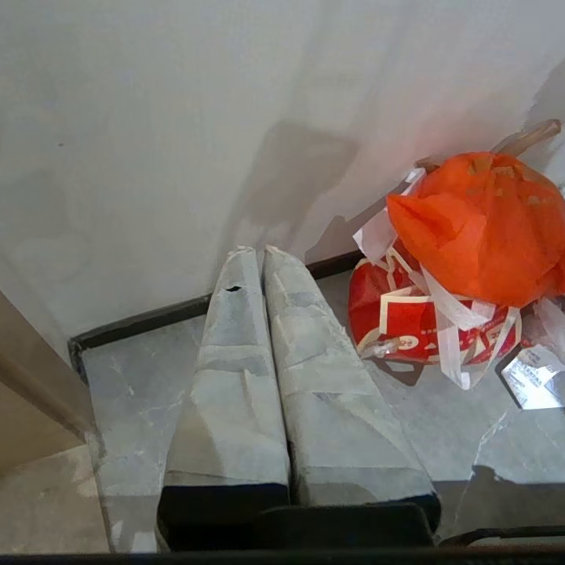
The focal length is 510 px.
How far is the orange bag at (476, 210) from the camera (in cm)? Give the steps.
Physical size ~ 19.8 cm
Edge pixels: (446, 161), (532, 301)
Apparent size = sqrt((532 - 446)**2 + (301 - 161)**2) = 164 px
Distance from the camera = focal length * physical size / apparent size = 510 * 19.8 / 164 = 61.6 cm
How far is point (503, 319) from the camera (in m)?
0.633
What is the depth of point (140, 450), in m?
0.769
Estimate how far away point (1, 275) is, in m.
0.617
